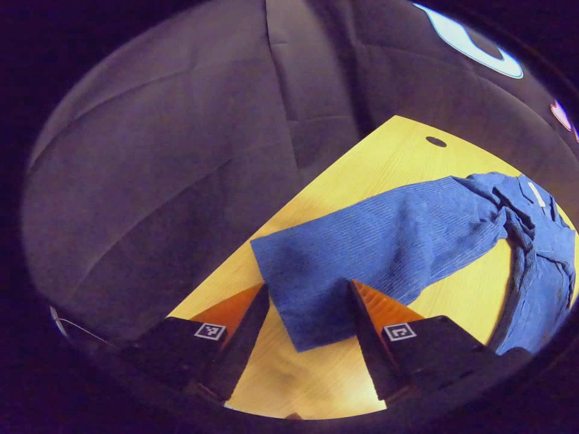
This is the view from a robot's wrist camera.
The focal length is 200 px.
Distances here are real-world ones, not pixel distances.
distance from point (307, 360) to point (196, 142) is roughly 21.3 in
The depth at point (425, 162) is 10.9 in.
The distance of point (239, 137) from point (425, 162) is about 18.9 in.
